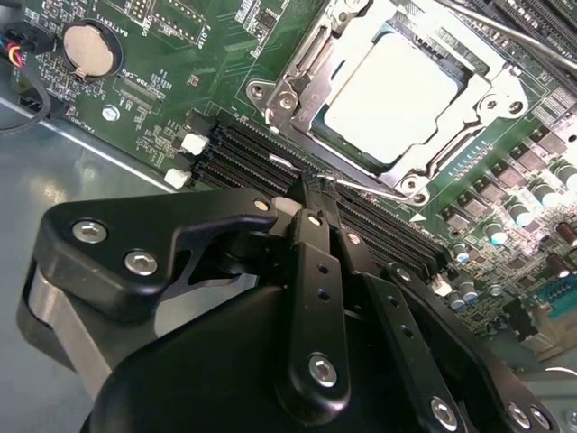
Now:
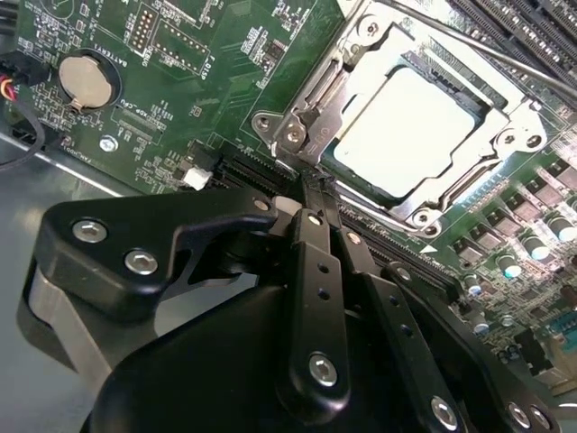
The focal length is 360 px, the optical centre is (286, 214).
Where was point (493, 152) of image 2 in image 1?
[477, 119]
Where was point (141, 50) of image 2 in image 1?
[141, 19]
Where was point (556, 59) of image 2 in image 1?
[535, 25]
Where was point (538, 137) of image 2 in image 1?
[520, 103]
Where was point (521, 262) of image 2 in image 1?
[507, 231]
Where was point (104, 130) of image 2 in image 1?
[106, 99]
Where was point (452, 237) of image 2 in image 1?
[440, 205]
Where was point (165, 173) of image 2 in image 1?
[164, 142]
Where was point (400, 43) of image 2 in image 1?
[385, 10]
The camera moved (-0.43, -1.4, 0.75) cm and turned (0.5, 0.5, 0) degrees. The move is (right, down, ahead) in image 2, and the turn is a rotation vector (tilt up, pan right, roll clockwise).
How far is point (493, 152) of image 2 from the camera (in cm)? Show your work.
Same point in image 1: (477, 119)
Lens distortion: small
Corrected for the turn = (477, 119) rotated by (-0.5, -0.5, 0) degrees = (473, 123)
Shift in y = 123 - 152 = -29 px
Pixels from centre = 123 - 214 = -91 px
Depth = (focal length × move down - pixels from centre × move ahead) / shift = (360 × (-1.4) - (-91) × 0.75) / (-29) = (-504 - (-68.25)) / (-29) = -435.75 / (-29) = 15.0 cm
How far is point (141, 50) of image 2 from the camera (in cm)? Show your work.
Same point in image 1: (141, 19)
Lens distortion: small
Corrected for the turn = (141, 19) rotated by (-0.5, -0.5, 0) degrees = (138, 22)
Shift in y = 22 - 50 = -28 px
Pixels from centre = 22 - 214 = -192 px
Depth = (focal length × move down - pixels from centre × move ahead) / shift = (360 × (-1.4) - (-192) × 0.75) / (-28) = (-504 - (-144)) / (-28) = -360 / (-28) = 12.9 cm
